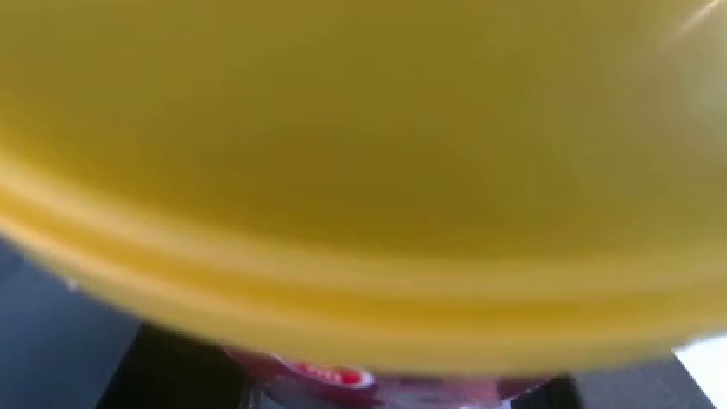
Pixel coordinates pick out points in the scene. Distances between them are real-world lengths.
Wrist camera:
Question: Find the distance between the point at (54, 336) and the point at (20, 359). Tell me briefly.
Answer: I'd say 2.1 cm.

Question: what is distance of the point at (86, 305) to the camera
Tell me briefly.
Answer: The point at (86, 305) sits about 32.7 cm away.

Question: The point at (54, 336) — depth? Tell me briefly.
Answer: About 31.7 cm from the camera.

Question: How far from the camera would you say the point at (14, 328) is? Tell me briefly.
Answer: Roughly 32.0 cm from the viewpoint.

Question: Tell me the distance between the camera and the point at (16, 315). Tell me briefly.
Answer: Looks like 32.4 cm.

